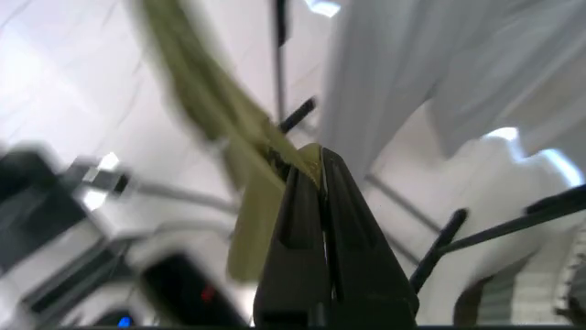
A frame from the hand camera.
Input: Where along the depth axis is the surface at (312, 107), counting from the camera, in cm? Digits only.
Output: 125.4
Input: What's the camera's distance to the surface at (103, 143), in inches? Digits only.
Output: 46.8
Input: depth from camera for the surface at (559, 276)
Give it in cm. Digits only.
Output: 56.1
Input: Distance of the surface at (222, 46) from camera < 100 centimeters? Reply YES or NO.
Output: NO.
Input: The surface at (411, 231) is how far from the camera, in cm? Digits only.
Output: 104.0
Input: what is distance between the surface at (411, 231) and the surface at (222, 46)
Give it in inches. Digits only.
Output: 45.6
